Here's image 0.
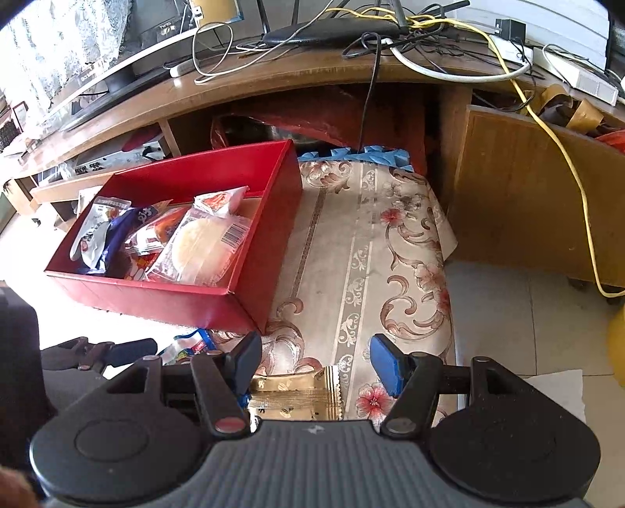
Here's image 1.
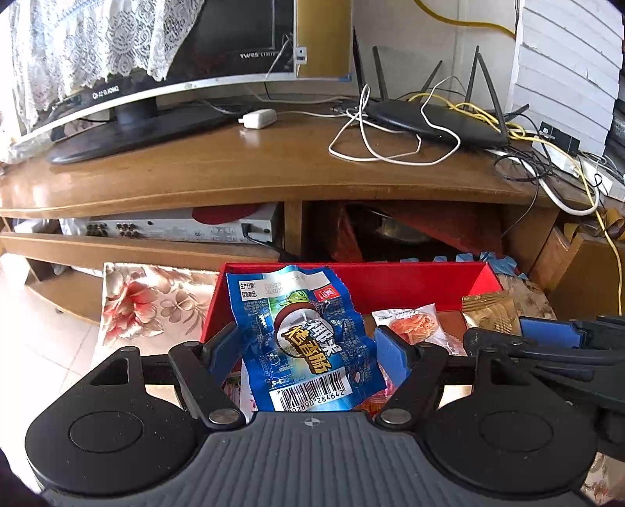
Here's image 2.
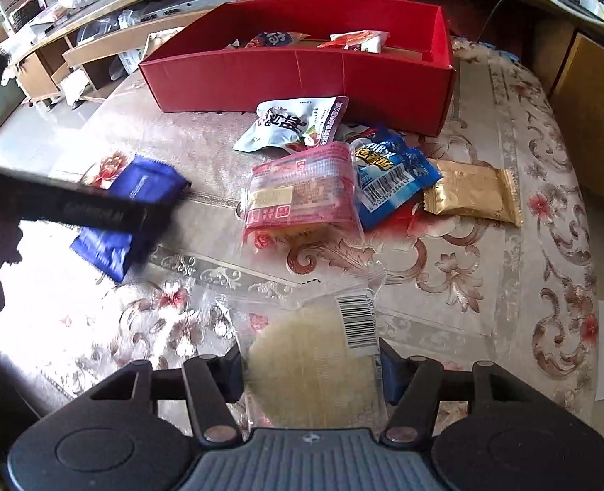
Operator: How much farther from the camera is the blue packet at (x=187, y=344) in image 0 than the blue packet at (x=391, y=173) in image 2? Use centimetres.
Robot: 3.1 cm
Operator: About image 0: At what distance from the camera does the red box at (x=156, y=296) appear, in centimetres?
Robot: 19.9 cm
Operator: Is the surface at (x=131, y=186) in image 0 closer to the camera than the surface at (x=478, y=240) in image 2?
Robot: no
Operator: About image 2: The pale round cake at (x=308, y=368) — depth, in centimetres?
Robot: 10.5 cm
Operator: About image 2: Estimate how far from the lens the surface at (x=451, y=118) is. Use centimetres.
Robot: 23.9 cm
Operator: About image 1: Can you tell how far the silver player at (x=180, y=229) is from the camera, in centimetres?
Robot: 34.9 cm
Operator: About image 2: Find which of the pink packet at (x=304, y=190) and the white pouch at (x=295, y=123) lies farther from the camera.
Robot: the white pouch
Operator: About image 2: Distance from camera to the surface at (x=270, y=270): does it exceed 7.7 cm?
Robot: yes
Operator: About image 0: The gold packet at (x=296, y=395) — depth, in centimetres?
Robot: 18.7 cm
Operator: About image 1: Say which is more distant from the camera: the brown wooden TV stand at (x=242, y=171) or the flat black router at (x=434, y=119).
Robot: the flat black router
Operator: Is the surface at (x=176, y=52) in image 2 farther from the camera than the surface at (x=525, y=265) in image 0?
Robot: no
